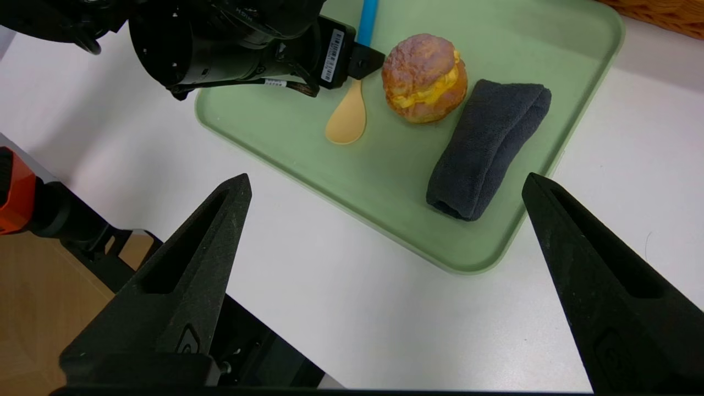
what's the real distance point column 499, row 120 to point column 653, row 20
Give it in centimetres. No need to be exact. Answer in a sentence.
The direct distance between point column 499, row 120 and point column 653, row 20 works out to 17 cm.

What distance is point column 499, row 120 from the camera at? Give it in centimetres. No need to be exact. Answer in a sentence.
Point column 499, row 120 is at a depth of 28 cm.

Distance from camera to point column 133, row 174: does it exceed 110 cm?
no

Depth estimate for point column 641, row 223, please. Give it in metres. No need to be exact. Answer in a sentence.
Relative to the camera, point column 641, row 223 sits at a depth of 0.28 m.

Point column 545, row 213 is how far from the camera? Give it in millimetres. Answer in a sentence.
The depth of point column 545, row 213 is 102 mm.

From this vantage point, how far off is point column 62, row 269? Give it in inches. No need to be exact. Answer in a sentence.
Point column 62, row 269 is at a depth of 58 in.

